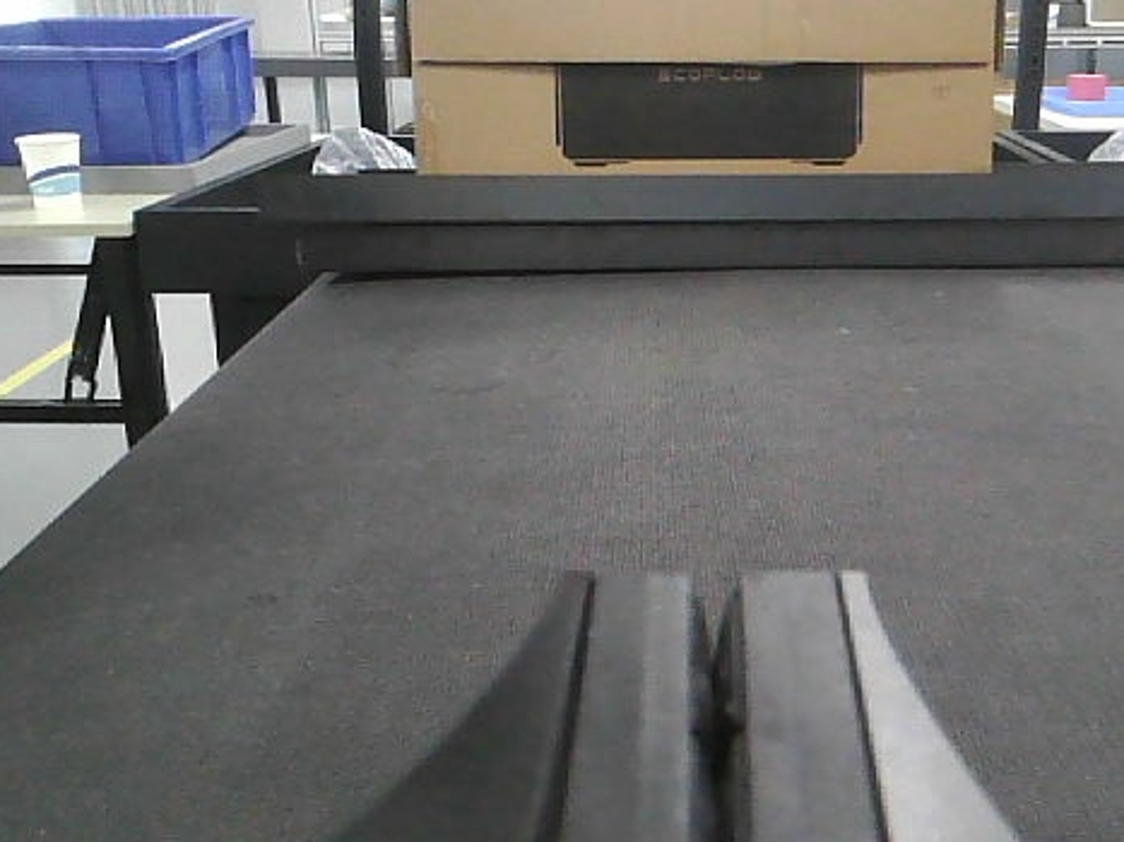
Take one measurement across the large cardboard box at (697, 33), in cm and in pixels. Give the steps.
Actual span ≈ 50.5 cm
Edge pixels: (410, 33), (995, 33)
Span in the image = 995 − 410 = 585 px
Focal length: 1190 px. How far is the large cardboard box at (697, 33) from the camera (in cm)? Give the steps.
Depth = focal length × actual span ÷ span in the image = 1190 × 50.5 ÷ 585 = 102.7 cm
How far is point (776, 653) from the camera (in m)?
0.095
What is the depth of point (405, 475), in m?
0.568
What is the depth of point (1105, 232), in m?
0.988
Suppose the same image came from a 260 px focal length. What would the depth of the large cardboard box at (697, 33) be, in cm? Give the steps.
Depth = focal length × actual span ÷ span in the image = 260 × 50.5 ÷ 585 = 22.4 cm
